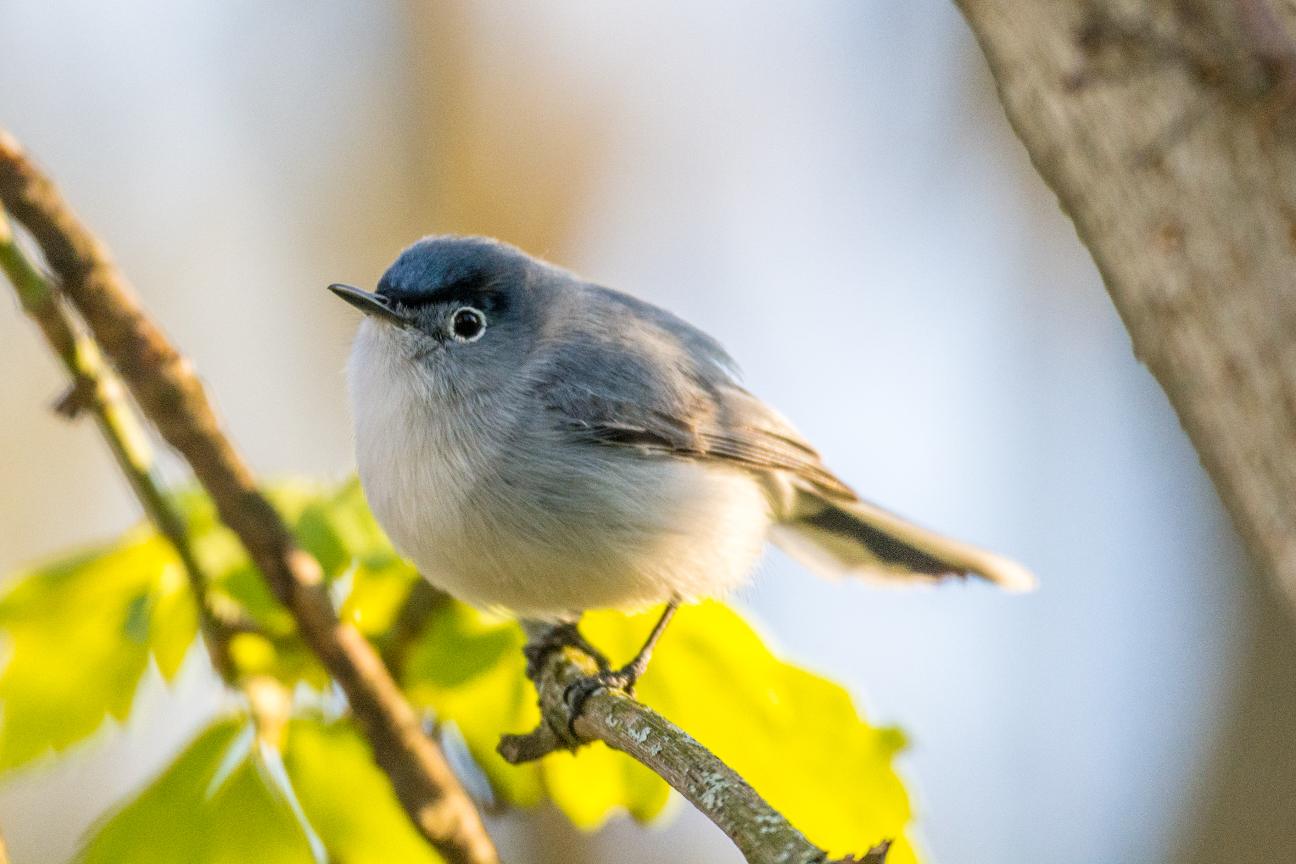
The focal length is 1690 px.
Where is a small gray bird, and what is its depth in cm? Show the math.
Position in the image: (588, 448)
Edge pixels: (350, 360), (1029, 588)
Span in pixels = sqrt((1029 - 350)^2 + (588 - 360)^2) = 716 px
Real span: about 9.7 cm
Distance = focal length * real span / span in pixels = 1690 * 9.7 / 716 = 22.9 cm
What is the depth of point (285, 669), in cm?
20.1
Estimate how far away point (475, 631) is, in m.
0.204
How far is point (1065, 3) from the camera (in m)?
0.163
